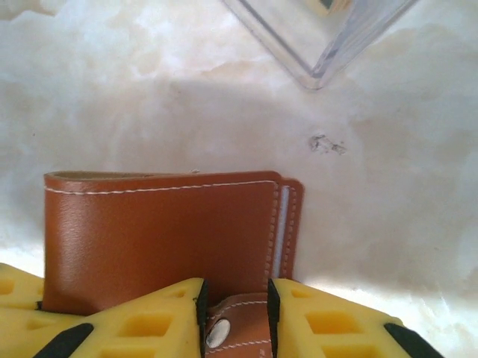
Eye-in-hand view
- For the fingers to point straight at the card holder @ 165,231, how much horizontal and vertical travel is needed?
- Left: 0.9 inches and up: 0.9 inches
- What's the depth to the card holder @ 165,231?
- 3.4 inches
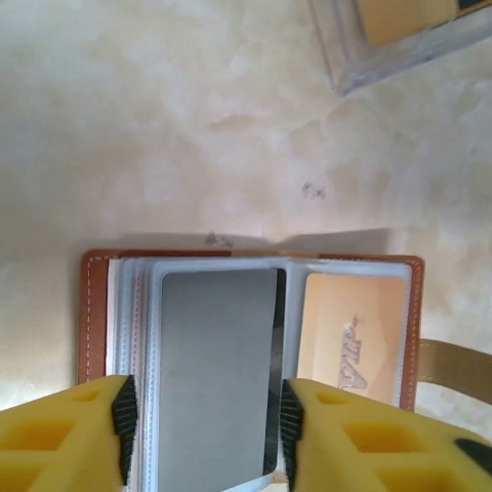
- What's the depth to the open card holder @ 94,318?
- 5.2 inches
